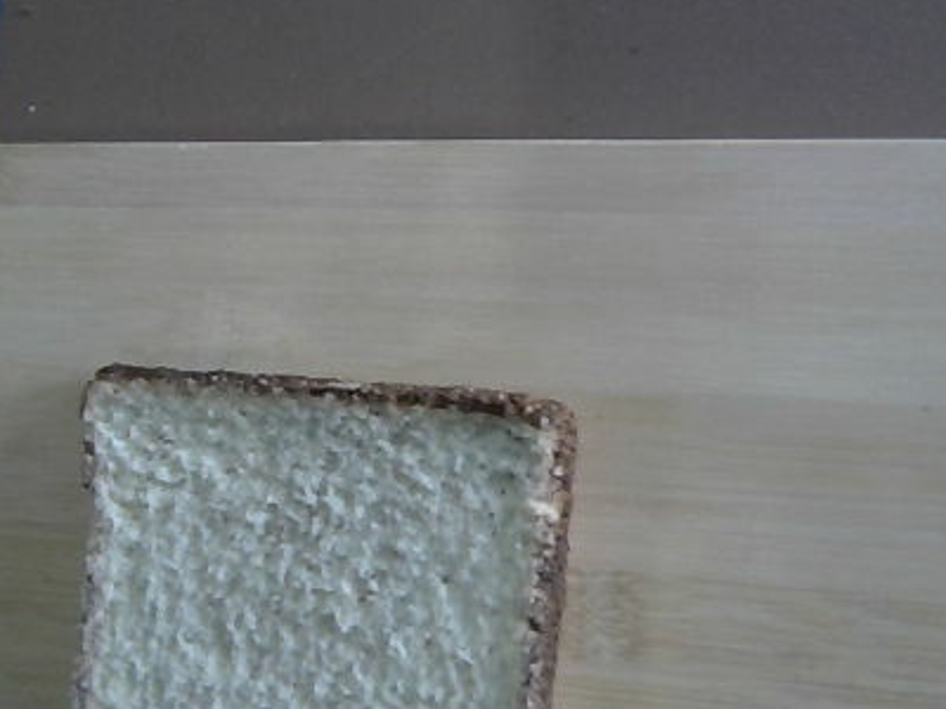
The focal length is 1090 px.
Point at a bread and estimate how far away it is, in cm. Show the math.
Pixel: (325, 561)
Endpoints: (84, 637), (555, 654)
Apparent size = sqrt((555 - 84)^2 + (654 - 637)^2) = 471 px
Physical size ≈ 10.2 cm
Depth = focal length * physical size / apparent size = 1090 * 10.2 / 471 = 23.6 cm
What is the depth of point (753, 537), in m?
0.22
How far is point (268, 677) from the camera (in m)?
0.23
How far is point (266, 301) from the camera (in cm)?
25.1
